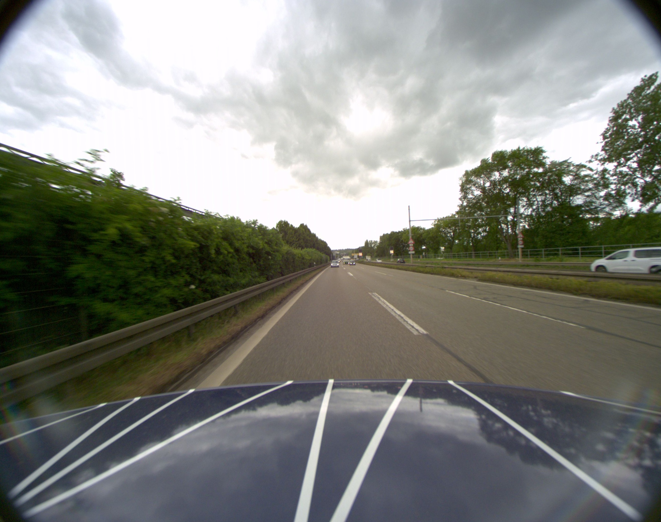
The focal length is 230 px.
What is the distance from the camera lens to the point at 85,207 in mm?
3528

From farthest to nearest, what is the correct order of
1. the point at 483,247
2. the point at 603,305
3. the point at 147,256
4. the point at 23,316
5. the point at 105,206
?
the point at 483,247
the point at 603,305
the point at 147,256
the point at 105,206
the point at 23,316

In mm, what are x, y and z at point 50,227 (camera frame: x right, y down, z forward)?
(-3412, -440, 2811)

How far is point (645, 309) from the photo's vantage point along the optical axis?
632 centimetres

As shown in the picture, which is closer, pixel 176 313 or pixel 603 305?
pixel 176 313

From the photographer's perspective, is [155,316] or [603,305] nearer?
[155,316]

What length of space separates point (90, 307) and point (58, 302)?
348 millimetres

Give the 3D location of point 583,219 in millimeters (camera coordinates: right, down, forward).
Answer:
(30668, -5404, 28327)

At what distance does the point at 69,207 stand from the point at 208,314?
2.66 metres

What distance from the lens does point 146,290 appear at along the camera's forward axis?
4104 mm

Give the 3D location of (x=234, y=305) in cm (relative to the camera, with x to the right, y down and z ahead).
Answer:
(-250, 110, 599)

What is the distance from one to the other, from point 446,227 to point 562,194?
105 ft

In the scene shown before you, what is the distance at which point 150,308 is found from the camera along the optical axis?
4.02 m

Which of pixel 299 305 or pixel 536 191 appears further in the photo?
pixel 536 191

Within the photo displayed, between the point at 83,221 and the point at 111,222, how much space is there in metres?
0.58

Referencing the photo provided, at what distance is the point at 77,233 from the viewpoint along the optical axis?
3.03m

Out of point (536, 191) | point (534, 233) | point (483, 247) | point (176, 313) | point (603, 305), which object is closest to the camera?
point (176, 313)

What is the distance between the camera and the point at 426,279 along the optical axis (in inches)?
631

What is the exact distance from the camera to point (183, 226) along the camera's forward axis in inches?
221

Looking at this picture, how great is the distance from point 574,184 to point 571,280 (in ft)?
96.2

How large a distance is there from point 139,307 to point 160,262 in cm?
82

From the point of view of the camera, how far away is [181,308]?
16.8 ft

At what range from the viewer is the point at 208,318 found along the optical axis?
469 centimetres
